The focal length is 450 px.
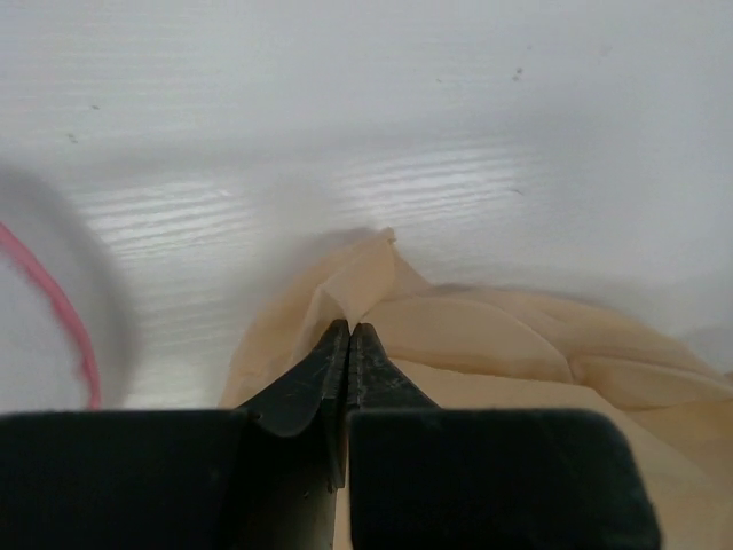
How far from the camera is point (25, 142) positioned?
0.160m

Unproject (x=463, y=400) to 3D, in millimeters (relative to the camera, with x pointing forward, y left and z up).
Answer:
(198, -41, -53)

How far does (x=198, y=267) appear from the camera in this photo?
0.180 metres

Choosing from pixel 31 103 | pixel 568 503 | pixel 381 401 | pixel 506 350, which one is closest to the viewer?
pixel 568 503

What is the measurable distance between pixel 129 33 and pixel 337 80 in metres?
0.077

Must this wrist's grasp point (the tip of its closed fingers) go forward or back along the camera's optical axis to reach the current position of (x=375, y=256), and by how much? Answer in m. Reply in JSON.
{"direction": "forward", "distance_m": 0.041}

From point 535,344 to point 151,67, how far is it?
0.194 meters

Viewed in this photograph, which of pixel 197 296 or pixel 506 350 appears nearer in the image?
pixel 197 296

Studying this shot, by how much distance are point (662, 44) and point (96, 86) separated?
24.2 cm

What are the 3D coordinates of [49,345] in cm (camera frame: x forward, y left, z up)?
(17.1, 12.3, -2.5)

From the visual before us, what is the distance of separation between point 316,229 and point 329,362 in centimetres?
9.3

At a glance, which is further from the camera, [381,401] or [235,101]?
[235,101]

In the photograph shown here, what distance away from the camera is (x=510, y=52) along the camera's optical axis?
0.627 feet

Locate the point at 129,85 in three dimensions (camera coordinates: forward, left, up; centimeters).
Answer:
(16.4, 8.9, 7.3)

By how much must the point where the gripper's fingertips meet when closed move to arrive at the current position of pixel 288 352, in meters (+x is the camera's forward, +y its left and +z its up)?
(0.042, 0.029, -0.014)

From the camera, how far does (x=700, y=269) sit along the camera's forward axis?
0.230 m

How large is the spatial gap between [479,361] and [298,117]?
0.131m

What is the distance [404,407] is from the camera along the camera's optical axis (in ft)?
0.259

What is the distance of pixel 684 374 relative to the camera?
0.215 meters

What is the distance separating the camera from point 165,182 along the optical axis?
0.172 m

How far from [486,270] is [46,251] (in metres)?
0.180

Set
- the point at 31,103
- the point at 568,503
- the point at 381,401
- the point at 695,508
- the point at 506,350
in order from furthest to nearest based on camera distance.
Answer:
the point at 695,508, the point at 506,350, the point at 31,103, the point at 381,401, the point at 568,503

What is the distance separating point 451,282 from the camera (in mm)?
203

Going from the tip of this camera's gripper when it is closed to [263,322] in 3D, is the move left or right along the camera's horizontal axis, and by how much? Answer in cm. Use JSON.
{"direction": "left", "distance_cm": 3.8}

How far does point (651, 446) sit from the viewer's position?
0.718 ft

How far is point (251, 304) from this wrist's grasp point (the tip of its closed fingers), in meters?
0.058

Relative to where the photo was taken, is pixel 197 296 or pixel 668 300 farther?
pixel 668 300
